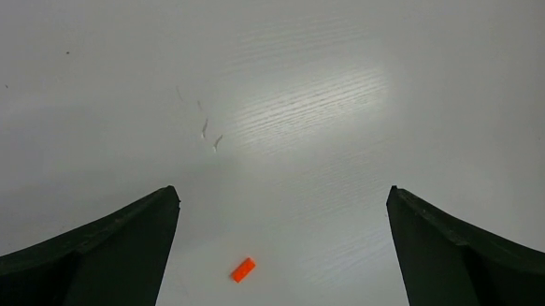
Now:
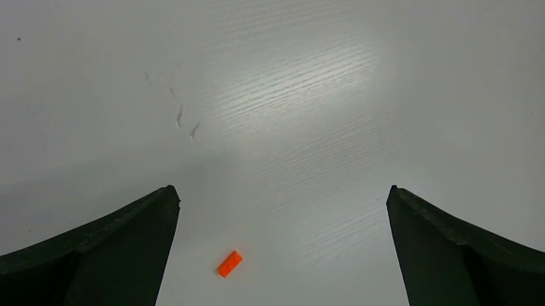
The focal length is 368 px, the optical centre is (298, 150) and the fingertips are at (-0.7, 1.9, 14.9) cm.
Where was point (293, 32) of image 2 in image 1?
[312, 55]
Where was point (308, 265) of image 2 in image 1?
[317, 276]
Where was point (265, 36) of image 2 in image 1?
[287, 58]
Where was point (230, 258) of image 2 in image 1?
[244, 264]
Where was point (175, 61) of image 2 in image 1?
[203, 77]
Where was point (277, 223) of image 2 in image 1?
[289, 233]
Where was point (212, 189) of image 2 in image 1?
[229, 197]
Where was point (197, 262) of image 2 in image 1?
[212, 266]
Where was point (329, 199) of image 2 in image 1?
[340, 213]
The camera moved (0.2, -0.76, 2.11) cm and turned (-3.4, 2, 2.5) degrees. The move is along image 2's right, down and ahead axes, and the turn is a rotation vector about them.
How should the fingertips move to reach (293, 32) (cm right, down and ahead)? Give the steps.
Match in image 1: (312, 55)
Lens distortion: small
Corrected for the turn = (312, 55) rotated by (3.4, -2, -2.5) degrees = (295, 31)
Shift in x = 295 - 293 = 2 px, too small to triangulate
Depth ~ 33.8 cm
Right of the camera = (x - centre x) * depth / focal length = (293 - 298) * 33.8 / 368 = -0.5 cm
Down from the camera = (y - centre y) * depth / focal length = (32 - 150) * 33.8 / 368 = -10.8 cm
From the fingertips = (right, down, depth) - fingertips = (-0.5, -10.8, 33.8) - (-0.7, 1.9, 14.9) = (0.2, -12.7, 18.9) cm
Would the fingertips close on that exact spot? no
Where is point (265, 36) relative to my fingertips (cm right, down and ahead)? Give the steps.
Match in image 1: (287, 58)
Lens distortion: small
Corrected for the turn = (287, 58) rotated by (3.4, -2, -2.5) degrees = (269, 35)
Shift in x = 269 - 265 = 4 px, too small to triangulate
Depth ~ 33.0 cm
Right of the camera = (x - centre x) * depth / focal length = (265 - 298) * 33.0 / 368 = -3.0 cm
Down from the camera = (y - centre y) * depth / focal length = (36 - 150) * 33.0 / 368 = -10.2 cm
From the fingertips = (right, down, depth) - fingertips = (-3.0, -10.2, 33.0) - (-0.7, 1.9, 14.9) = (-2.3, -12.1, 18.1) cm
Would the fingertips close on that exact spot? no
